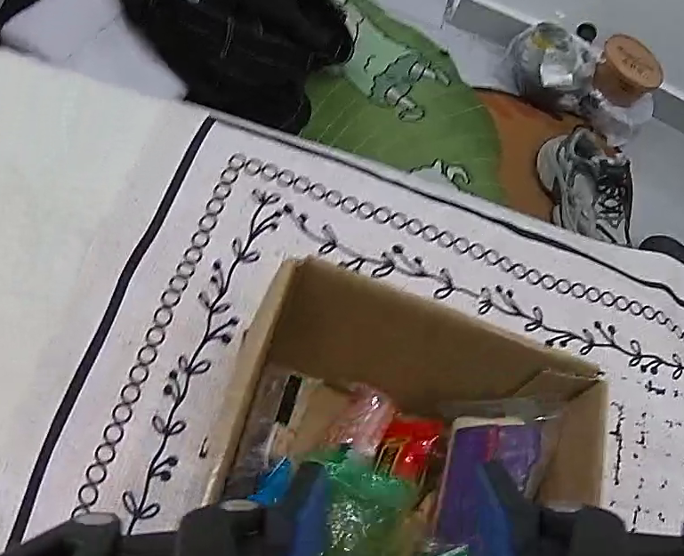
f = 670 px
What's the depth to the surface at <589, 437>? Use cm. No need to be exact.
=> 27
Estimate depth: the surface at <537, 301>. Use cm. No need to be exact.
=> 41
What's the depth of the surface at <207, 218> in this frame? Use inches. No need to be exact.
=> 15
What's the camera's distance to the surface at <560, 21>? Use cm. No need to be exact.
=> 124
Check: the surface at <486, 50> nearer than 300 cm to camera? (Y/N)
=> Y
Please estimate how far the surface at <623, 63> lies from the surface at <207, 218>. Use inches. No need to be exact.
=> 41
